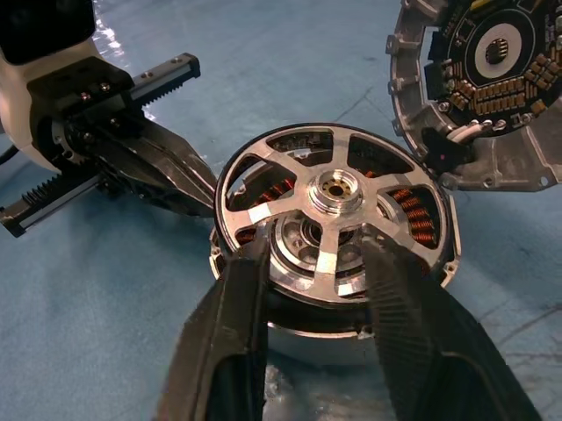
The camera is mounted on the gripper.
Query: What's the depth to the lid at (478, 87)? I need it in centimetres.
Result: 11.8cm.
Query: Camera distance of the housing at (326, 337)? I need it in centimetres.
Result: 9.5cm.
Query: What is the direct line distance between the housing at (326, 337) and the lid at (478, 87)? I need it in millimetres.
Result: 98mm.
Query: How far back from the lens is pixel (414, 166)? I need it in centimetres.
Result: 13.5cm.
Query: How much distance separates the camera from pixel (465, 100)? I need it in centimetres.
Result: 12.3cm.
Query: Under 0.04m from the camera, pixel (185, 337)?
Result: No.
